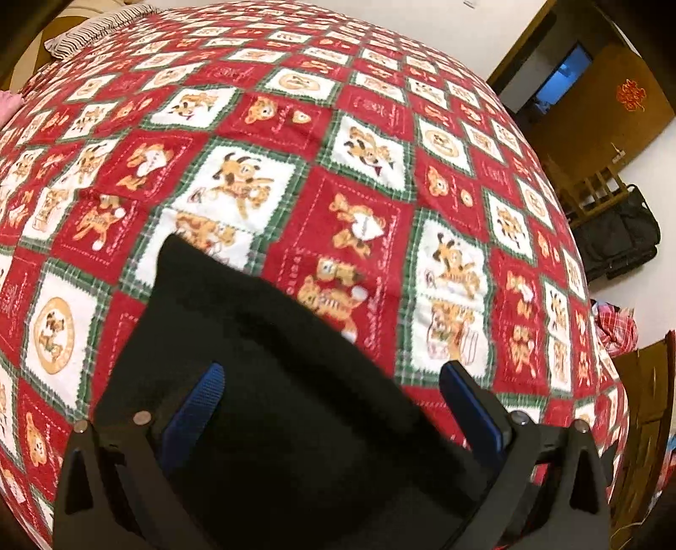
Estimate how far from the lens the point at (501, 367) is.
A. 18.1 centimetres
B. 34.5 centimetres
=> A.
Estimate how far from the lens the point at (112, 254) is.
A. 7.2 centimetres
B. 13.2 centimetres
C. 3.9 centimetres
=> B.
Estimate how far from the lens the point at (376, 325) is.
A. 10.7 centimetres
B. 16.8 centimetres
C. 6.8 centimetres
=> B.
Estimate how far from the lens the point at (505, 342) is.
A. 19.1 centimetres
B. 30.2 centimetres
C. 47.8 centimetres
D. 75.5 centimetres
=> A.
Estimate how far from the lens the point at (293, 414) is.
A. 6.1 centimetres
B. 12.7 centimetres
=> B.
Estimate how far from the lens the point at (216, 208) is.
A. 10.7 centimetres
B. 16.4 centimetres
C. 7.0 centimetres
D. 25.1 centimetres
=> B.
